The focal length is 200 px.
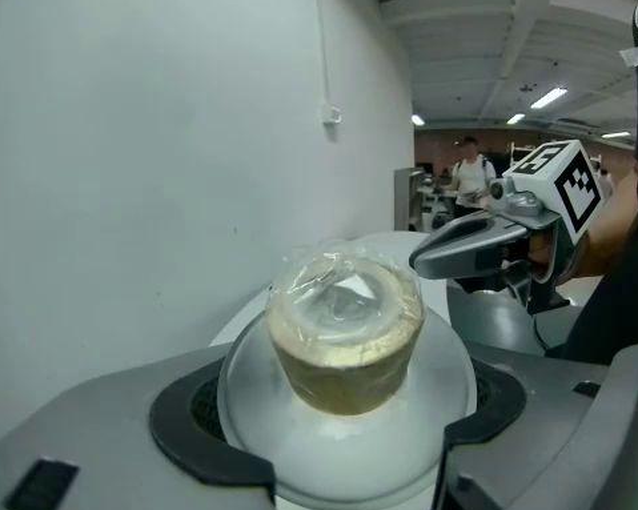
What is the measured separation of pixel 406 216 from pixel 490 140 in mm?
5055

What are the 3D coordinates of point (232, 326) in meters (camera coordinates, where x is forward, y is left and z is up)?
(0.492, 0.223, -0.186)

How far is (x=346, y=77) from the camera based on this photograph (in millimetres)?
796

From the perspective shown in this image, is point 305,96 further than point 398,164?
No

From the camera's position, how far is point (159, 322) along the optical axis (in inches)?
15.49

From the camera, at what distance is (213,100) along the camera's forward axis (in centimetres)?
39.3

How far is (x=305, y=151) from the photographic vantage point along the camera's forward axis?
0.692 meters

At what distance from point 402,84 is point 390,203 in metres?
1.347

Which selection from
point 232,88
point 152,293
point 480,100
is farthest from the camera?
point 480,100

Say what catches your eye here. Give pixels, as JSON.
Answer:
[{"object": "small container", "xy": [344, 348]}]

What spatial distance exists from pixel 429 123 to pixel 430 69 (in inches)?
105.42

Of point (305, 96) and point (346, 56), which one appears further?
point (346, 56)

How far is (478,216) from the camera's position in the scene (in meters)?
0.175

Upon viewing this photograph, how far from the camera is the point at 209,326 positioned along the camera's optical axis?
19.84 inches

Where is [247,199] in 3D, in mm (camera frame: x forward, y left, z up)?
(545, 205, 156)

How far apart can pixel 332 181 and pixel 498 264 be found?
0.812 meters

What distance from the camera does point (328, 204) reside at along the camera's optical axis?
867mm

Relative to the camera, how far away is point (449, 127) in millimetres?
4069
